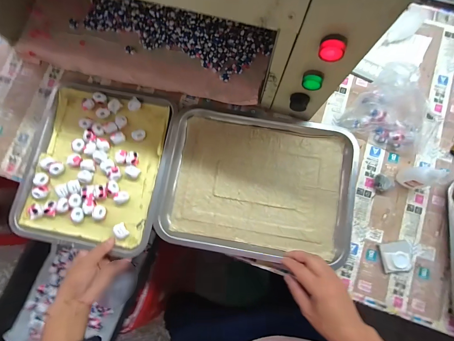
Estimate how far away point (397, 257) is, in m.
0.41
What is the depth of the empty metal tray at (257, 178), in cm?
44.1
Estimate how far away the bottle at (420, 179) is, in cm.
41.2
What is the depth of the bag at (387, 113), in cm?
42.3
